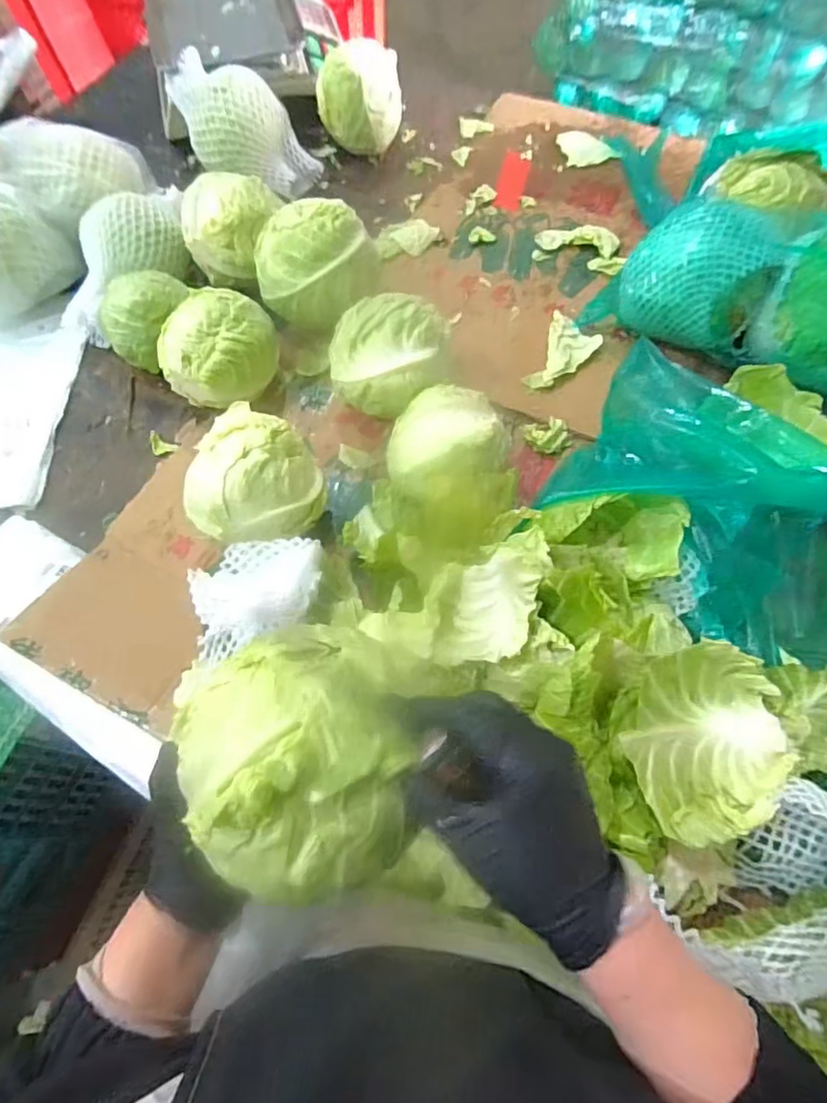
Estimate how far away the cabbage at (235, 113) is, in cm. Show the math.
Endpoints: (186, 47), (287, 199)
Actual size: about 28.1 cm
Apparent size = sqrt((287 - 186)^2 + (199 - 47)^2) = 182 px
Focal length: about 580 px
Distance = focal length * actual size / apparent size = 580 * 28.1 / 182 = 89.5 cm
